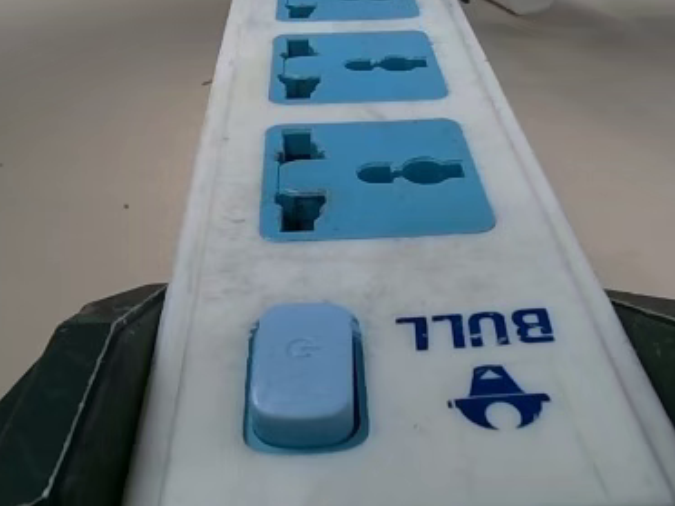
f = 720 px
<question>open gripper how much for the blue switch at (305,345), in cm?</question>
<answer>~1.0 centimeters</answer>
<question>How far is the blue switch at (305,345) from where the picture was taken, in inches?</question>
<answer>~2.8 inches</answer>
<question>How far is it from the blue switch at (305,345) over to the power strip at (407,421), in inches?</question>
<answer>~0.5 inches</answer>
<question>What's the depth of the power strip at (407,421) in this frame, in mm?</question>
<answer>~67 millimeters</answer>
